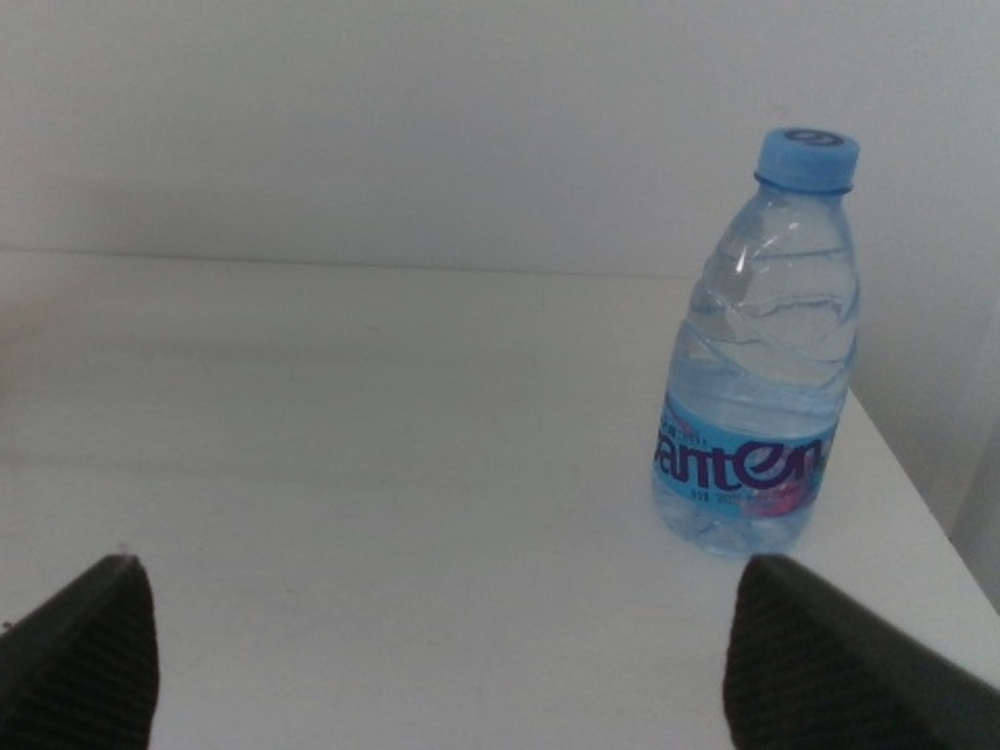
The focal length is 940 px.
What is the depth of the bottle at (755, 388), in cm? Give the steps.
Real size ≈ 16.5 cm
Endpoints: (723, 552), (808, 129)
Size in pixels = √((808 - 723)² + (552 - 129)²) = 431 px
Distance from the camera = focal length × real size / size in pixels = 940 × 16.5 / 431 = 36.0 cm
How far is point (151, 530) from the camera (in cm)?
38.7
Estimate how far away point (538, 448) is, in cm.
44.8
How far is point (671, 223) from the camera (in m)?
0.621
